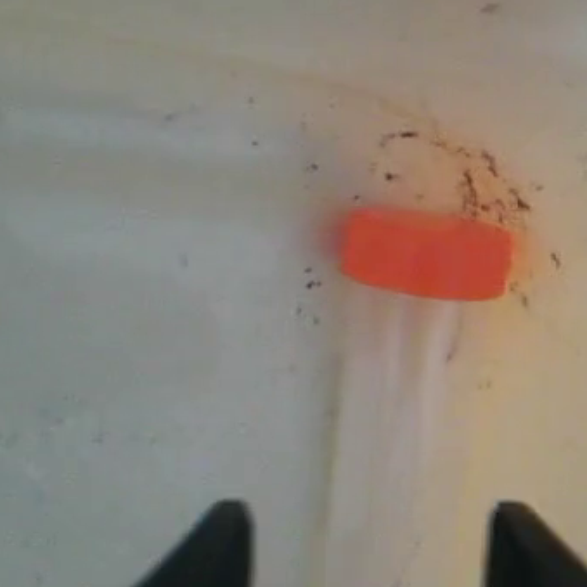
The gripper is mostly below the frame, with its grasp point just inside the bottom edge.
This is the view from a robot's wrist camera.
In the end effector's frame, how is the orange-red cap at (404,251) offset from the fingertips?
right 0.6 centimeters, then up 3.0 centimeters, then forward 5.7 centimeters

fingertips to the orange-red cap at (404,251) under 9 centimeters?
yes

